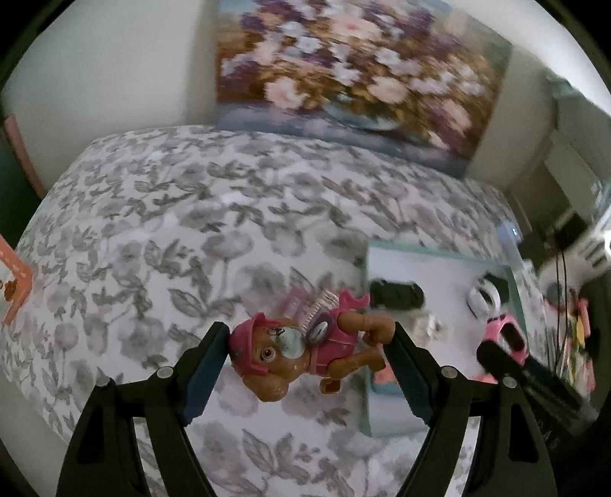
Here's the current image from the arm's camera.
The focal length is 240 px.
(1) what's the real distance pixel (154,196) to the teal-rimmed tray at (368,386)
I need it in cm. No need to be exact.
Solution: 42
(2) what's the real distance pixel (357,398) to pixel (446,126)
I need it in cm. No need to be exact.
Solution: 52
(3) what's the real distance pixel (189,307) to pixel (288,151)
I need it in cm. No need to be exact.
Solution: 33
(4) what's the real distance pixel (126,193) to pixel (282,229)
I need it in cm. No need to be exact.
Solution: 32
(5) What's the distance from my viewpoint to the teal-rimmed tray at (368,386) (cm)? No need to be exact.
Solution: 21
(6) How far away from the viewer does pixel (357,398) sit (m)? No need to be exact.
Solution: 0.22
